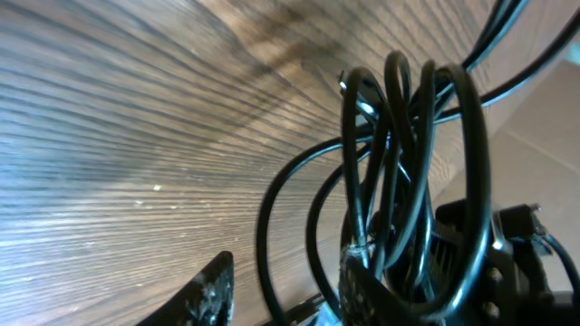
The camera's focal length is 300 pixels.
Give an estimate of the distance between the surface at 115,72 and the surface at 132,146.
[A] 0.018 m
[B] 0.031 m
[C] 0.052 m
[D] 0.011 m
B
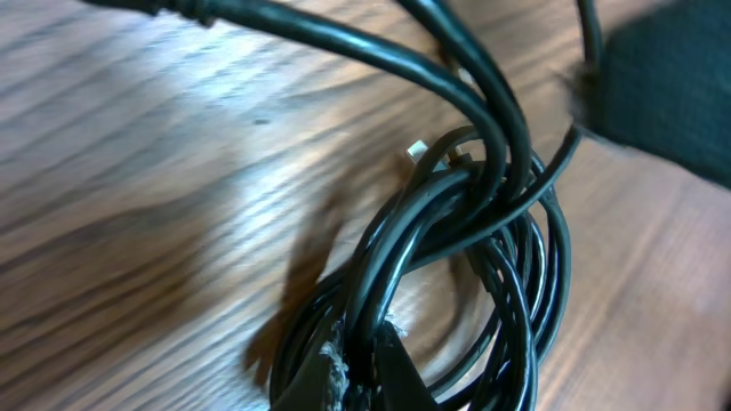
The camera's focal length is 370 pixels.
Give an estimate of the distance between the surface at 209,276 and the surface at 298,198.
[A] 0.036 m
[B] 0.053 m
A
